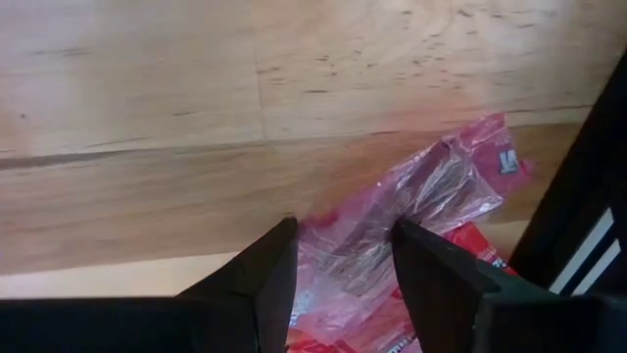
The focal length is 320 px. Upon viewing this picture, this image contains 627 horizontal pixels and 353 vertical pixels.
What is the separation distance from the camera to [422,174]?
99 millimetres

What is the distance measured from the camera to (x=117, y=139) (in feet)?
0.266

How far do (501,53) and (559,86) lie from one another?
0.024 m

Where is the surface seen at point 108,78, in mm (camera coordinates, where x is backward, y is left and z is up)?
(-72, 48, 23)

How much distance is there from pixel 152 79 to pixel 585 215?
138 millimetres

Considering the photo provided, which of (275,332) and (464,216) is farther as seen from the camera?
(464,216)

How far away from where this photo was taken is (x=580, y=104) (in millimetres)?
94

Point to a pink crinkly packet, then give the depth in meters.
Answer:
(410, 211), 0.106 meters

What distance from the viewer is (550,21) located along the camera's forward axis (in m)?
0.078

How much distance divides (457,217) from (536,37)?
58 millimetres

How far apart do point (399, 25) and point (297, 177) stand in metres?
0.049

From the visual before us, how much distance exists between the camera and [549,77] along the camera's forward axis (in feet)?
0.287

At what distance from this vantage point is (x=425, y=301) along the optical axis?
81 millimetres

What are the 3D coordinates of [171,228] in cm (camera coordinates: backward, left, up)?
(-10.1, 4.7, -1.6)

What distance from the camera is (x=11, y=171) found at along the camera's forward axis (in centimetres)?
8.2

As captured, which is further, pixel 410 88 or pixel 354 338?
pixel 354 338

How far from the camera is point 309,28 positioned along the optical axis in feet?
0.235
